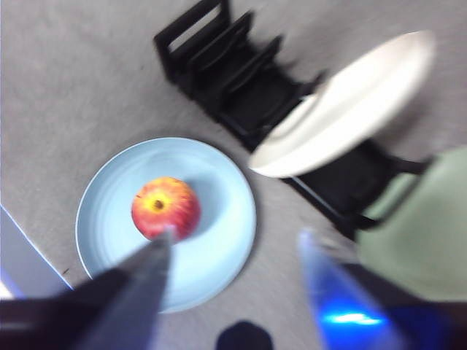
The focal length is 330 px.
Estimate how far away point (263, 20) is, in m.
0.494
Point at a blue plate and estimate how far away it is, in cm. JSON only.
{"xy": [209, 258], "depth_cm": 38.2}
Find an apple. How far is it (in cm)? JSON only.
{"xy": [166, 203], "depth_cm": 33.5}
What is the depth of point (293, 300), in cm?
37.6
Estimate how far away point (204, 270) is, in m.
0.377
